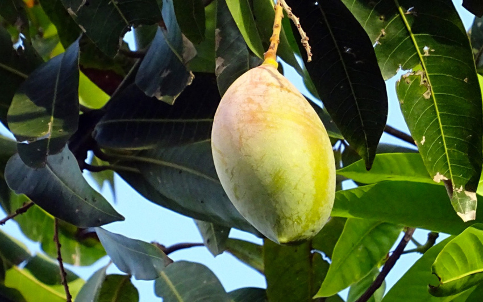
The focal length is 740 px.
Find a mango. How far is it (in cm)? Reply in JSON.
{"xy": [274, 156], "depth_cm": 43.5}
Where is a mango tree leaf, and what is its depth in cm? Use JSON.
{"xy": [184, 182], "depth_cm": 67.4}
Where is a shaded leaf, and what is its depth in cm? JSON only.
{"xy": [47, 108], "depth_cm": 58.7}
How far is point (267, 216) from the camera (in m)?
0.44
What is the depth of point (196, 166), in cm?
67.1
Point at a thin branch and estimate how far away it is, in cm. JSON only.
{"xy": [399, 135], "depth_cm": 79.6}
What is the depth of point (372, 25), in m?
0.50
